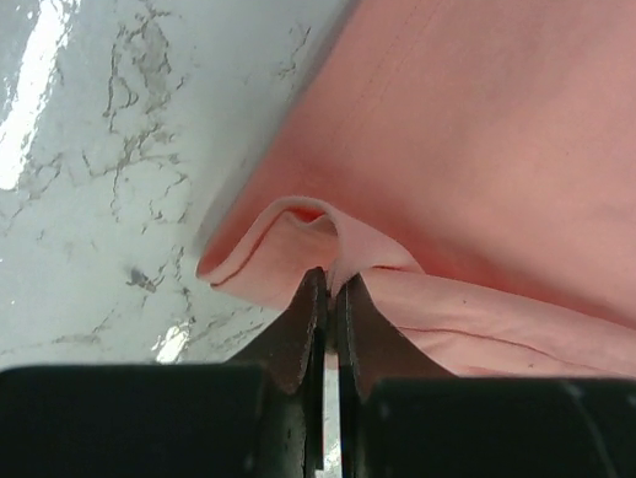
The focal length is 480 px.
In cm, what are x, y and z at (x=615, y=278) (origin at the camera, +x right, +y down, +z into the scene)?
(16.0, 2.1, 25.1)

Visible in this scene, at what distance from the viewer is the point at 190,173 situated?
0.548 feet

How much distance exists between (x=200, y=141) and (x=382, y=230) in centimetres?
8.0

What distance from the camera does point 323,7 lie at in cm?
14.6

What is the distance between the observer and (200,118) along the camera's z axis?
15.7 centimetres

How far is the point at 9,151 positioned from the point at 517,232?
20.0 centimetres

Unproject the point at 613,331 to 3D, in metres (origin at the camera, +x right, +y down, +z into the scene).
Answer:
(0.168, 0.052, 0.266)

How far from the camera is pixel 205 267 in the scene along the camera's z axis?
18.7cm

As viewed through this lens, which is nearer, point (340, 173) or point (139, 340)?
point (340, 173)

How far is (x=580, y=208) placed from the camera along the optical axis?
8.58 inches

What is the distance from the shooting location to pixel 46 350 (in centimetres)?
19.5

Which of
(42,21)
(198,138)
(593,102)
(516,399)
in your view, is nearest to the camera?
(516,399)

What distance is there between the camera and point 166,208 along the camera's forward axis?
0.566ft

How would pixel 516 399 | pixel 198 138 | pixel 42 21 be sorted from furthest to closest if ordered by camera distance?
1. pixel 198 138
2. pixel 42 21
3. pixel 516 399

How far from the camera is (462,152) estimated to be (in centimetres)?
18.6

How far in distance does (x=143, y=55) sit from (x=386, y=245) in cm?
10.3

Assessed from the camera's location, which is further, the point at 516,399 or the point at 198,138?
the point at 198,138

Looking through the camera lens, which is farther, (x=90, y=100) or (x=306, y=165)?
(x=306, y=165)

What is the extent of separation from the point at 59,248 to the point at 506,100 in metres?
0.17

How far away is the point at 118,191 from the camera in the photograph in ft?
0.54

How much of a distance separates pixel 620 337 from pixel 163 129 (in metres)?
0.27

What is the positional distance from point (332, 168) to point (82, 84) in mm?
85

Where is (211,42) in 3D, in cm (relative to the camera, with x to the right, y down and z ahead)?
(-3.2, -6.0, 14.5)
